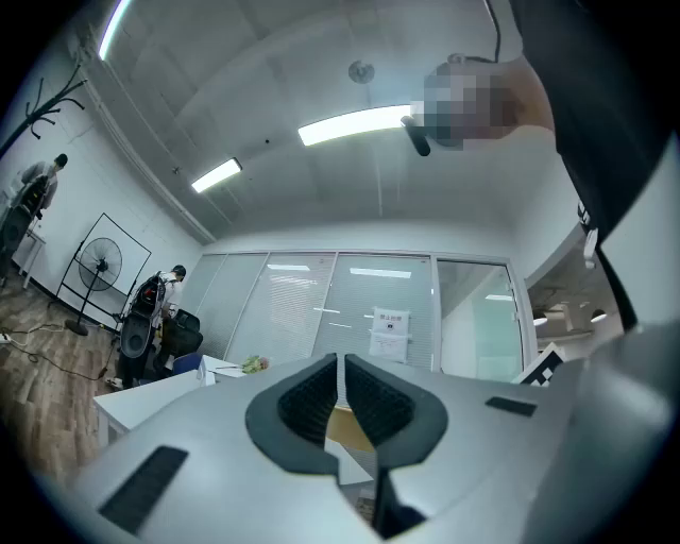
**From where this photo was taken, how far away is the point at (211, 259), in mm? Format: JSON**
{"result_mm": 3036}

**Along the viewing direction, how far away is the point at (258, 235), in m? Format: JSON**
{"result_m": 2.839}

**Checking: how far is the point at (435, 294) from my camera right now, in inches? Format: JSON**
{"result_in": 58.9}

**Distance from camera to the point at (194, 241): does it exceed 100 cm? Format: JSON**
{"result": true}

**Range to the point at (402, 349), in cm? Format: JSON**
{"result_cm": 133.3}

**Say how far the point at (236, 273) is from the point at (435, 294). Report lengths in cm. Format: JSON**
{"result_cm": 294.7}

